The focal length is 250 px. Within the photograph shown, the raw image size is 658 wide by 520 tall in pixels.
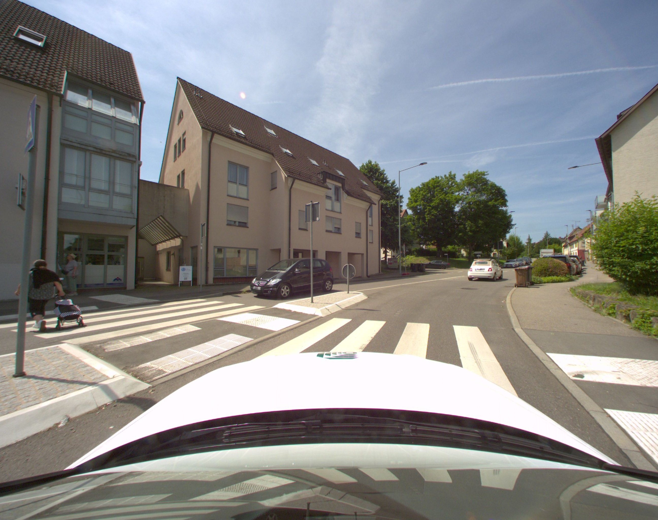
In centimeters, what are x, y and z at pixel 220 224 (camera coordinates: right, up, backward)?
(-696, 210, -1520)

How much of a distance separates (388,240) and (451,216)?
57.4ft

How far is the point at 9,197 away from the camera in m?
8.49

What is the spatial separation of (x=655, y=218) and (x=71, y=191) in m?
19.0

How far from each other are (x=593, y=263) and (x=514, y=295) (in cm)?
238

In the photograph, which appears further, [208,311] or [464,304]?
[464,304]

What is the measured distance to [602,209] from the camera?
774 cm

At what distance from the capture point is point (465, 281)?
1641 centimetres

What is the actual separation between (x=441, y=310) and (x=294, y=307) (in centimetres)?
435

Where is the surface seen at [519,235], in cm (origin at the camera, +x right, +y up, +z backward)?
(5296, 646, -7016)

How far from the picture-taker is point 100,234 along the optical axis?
11498 millimetres

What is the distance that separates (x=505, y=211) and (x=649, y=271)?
4379 centimetres

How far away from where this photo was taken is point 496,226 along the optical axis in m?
43.5

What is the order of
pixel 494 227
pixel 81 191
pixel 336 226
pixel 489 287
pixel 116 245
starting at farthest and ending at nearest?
1. pixel 494 227
2. pixel 336 226
3. pixel 116 245
4. pixel 489 287
5. pixel 81 191

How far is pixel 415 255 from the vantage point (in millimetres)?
51209

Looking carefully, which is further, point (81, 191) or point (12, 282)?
point (81, 191)

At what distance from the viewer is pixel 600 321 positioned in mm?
5346

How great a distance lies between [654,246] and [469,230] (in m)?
39.5

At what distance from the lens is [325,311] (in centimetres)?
693

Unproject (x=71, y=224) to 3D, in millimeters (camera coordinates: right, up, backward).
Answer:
(-11389, 1477, -10705)

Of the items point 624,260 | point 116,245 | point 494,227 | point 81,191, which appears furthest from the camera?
point 494,227

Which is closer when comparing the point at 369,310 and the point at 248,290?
the point at 369,310

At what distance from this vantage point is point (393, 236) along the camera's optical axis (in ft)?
97.0
